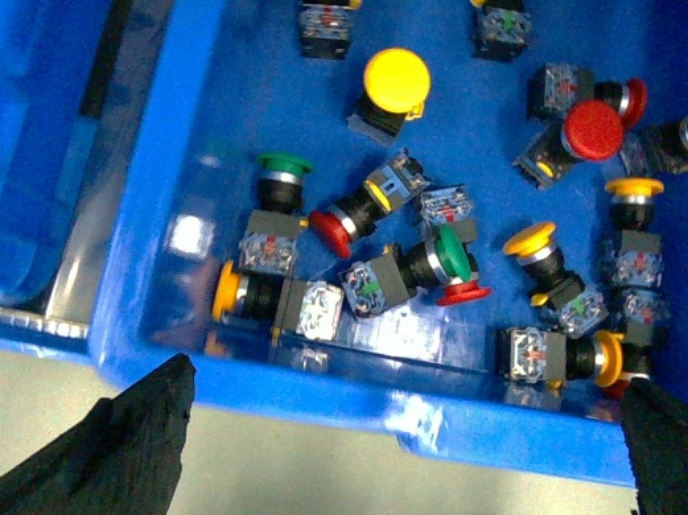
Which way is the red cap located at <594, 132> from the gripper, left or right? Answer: right
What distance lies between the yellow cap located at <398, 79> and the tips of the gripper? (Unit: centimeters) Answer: 24.6
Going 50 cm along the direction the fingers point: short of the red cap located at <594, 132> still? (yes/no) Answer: No
